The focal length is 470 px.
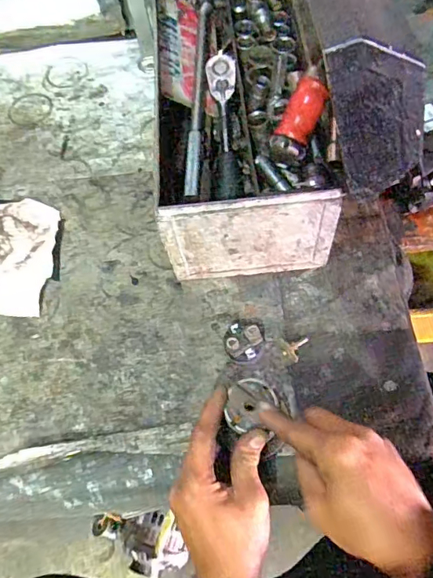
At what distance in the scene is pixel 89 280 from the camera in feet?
1.983

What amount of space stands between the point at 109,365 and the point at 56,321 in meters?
0.092

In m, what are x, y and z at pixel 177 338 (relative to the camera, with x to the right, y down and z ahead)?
(-0.045, 0.057, 0.554)

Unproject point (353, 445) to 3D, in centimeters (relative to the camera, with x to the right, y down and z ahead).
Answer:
(10.1, 11.5, 34.7)

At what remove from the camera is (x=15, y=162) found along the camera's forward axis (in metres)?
0.699

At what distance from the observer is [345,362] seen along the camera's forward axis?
52.6cm

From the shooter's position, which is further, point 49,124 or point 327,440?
point 49,124

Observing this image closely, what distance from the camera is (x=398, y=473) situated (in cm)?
34.7

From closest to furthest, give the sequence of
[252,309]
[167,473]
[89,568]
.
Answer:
[167,473] → [252,309] → [89,568]

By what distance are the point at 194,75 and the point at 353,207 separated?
0.273 metres

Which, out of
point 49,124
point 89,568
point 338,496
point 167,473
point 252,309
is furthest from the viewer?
point 89,568

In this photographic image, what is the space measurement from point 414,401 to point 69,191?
0.519 metres

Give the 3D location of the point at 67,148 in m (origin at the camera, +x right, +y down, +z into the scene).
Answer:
(-0.223, -0.210, 0.703)

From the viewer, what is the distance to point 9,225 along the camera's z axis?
63.9cm

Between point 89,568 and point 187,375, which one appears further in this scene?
point 89,568

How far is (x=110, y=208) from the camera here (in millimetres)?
645

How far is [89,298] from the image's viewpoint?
23.37 inches

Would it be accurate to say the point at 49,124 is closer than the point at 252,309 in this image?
No

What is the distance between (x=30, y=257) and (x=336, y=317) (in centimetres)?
39.5

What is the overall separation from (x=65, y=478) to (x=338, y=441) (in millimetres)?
304

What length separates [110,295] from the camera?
593 millimetres

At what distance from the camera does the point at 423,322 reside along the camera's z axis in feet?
3.540

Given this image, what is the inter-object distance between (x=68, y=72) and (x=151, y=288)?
43.8 centimetres
